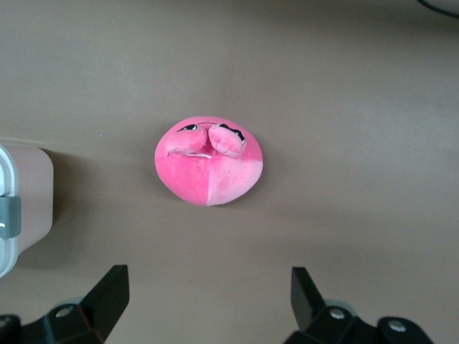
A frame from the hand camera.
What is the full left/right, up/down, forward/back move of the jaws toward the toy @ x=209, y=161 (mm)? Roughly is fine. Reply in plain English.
Estimate: 20mm to the left, 47mm up and 265mm forward.
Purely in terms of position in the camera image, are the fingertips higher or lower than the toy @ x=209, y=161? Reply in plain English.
The fingertips are lower in the camera image.
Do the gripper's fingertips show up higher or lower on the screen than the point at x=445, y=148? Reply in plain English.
In the image, the gripper's fingertips appear lower than the point at x=445, y=148.
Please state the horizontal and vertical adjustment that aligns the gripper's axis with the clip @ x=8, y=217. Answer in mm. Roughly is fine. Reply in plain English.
To line the gripper up with the clip @ x=8, y=217 in its own frame, it should move 312mm to the left and 32mm down.
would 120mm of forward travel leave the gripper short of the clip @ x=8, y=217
yes
